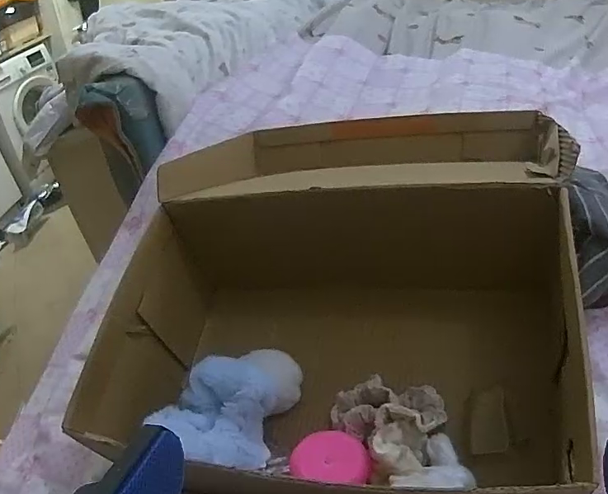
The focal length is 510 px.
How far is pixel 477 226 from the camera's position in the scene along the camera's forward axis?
1.040 feet

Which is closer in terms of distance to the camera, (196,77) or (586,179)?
(586,179)

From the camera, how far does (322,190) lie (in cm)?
32.9

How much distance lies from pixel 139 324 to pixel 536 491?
271 mm

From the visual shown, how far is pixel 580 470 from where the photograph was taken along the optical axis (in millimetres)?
190

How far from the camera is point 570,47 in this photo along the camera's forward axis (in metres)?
0.932

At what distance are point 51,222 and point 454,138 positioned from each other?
2260mm

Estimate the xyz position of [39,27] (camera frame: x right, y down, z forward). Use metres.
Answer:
(-1.745, -1.400, 2.721)

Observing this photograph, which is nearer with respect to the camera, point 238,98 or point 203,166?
point 203,166

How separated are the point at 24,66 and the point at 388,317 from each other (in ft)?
10.035

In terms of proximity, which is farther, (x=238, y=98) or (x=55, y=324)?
(x=55, y=324)

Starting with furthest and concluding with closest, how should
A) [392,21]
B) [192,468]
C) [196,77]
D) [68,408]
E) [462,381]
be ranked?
1. [392,21]
2. [196,77]
3. [462,381]
4. [68,408]
5. [192,468]

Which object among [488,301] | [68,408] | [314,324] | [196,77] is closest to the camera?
[68,408]

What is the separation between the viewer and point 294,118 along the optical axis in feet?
2.447

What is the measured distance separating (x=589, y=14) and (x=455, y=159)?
1.039m

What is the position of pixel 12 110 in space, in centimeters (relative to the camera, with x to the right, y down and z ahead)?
(-170.9, -80.1, 251.8)

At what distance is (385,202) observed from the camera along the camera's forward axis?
0.323 metres

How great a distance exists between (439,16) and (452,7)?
0.123 metres

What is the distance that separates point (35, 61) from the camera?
2656 mm

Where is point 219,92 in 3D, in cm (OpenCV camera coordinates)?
(-13.6, -23.8, 76.0)

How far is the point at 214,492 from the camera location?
0.281 metres

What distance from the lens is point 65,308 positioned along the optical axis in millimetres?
1587

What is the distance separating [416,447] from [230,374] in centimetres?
12.5
